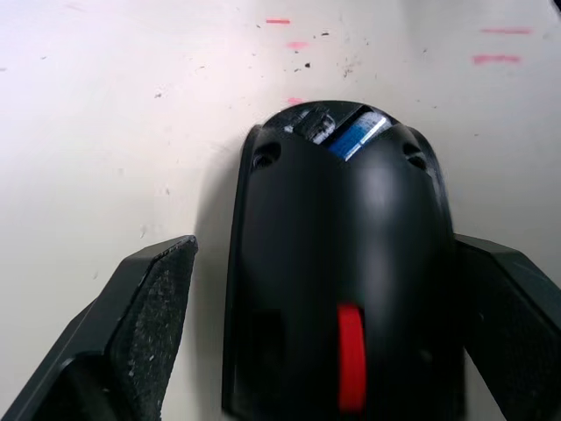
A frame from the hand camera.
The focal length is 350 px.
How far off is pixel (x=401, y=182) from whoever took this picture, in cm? 10.2 cm.
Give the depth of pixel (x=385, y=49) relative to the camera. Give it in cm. 16.3 cm.
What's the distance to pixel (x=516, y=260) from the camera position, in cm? 7.3 cm.
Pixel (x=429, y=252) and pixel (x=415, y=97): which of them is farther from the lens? Pixel (x=415, y=97).
